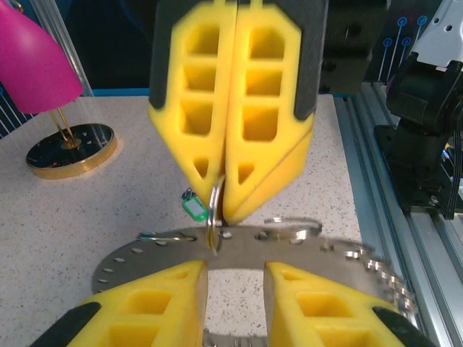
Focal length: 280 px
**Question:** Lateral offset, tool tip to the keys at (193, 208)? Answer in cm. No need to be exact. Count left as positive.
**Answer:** +6

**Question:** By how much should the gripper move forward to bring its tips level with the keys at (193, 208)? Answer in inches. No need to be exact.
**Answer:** 10

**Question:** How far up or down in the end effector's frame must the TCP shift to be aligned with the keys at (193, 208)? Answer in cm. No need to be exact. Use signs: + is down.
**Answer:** +15

